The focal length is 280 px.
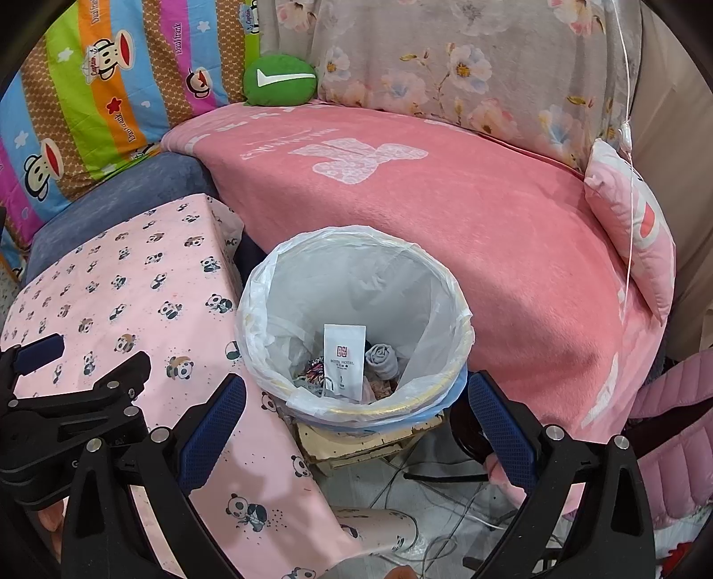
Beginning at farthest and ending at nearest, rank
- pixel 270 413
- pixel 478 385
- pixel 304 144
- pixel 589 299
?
1. pixel 304 144
2. pixel 589 299
3. pixel 270 413
4. pixel 478 385

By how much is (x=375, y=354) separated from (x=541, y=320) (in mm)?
273

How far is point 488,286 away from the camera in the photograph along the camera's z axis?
1.042ft

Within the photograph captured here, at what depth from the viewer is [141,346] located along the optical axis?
0.249 meters

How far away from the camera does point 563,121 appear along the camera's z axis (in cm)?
52.3

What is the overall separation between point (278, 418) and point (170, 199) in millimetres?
790

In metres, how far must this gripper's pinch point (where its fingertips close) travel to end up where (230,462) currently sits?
0.159

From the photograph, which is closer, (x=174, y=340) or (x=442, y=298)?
(x=174, y=340)

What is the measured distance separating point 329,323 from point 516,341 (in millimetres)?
296

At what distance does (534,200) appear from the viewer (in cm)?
44.5

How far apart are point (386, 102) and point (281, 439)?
1.147 metres

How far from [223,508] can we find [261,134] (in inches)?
31.92

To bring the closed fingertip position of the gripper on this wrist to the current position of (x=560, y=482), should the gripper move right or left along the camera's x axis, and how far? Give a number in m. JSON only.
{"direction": "right", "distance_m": 0.051}

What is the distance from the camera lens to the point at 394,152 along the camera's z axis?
1.791 feet

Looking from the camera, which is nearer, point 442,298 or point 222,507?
point 222,507

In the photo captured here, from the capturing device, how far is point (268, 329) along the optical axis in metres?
0.269

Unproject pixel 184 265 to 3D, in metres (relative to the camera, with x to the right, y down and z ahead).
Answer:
(-0.254, -0.050, 0.344)

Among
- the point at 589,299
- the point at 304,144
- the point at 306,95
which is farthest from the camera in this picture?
the point at 306,95

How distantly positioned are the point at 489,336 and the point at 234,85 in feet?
4.596

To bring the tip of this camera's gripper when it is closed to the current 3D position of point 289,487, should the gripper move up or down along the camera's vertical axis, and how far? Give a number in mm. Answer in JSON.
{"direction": "down", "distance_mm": 114}

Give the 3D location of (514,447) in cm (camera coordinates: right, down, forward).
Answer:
(5.0, 4.7, 6.9)

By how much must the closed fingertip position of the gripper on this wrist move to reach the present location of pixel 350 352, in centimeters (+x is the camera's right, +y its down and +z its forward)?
(-1.2, 4.0, 27.2)

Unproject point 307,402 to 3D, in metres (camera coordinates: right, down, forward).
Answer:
(-0.041, 0.083, 0.210)

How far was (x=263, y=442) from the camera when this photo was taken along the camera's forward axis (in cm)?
20.2

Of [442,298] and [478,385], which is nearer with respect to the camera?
[478,385]

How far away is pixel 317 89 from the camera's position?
3.356 ft

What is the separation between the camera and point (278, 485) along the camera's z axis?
17.8cm
